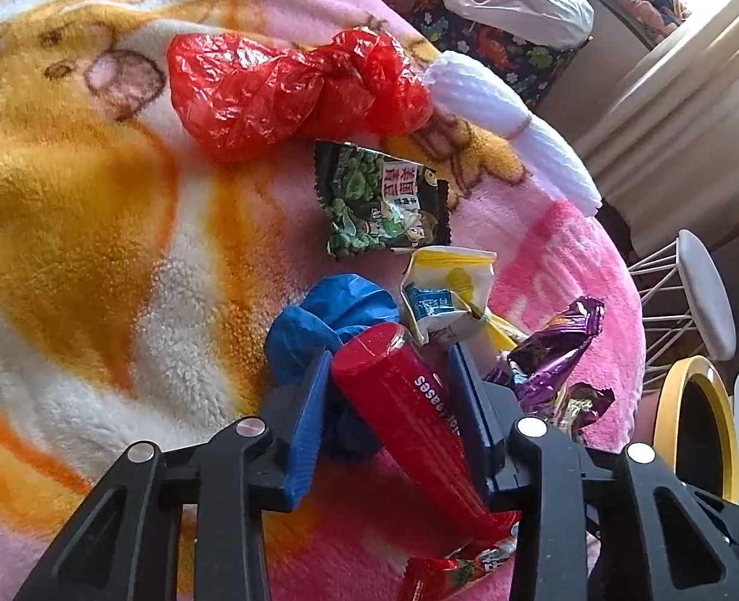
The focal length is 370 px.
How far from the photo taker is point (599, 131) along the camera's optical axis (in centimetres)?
98.0

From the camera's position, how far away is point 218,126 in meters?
0.136

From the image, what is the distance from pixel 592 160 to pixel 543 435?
53.42 inches

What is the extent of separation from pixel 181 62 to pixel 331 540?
19.1cm

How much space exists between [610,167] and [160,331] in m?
1.407

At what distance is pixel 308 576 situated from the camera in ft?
0.346

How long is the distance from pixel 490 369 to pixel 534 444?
0.090 metres

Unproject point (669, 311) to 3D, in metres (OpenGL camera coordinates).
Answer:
(0.940, -0.057, -0.897)

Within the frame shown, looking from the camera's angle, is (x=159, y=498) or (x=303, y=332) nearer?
(x=159, y=498)

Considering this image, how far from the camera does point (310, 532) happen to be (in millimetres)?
111

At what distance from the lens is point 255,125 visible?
0.486 feet

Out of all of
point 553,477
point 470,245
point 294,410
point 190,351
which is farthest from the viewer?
point 470,245

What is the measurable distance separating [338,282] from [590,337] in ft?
0.331

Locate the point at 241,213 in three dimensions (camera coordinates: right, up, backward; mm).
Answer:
(-55, 36, -149)

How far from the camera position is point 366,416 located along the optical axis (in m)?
0.112

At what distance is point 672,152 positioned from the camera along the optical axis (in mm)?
872

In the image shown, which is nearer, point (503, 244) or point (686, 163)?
point (503, 244)

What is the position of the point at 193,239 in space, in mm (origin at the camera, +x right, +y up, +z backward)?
(-69, 22, -133)

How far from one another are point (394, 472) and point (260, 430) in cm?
7.8

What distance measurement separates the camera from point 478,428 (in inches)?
3.24

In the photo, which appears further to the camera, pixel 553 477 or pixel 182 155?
pixel 182 155

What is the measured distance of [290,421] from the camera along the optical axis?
8.6 centimetres

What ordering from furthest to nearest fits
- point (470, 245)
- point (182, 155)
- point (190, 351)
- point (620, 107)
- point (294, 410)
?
point (620, 107)
point (470, 245)
point (182, 155)
point (190, 351)
point (294, 410)
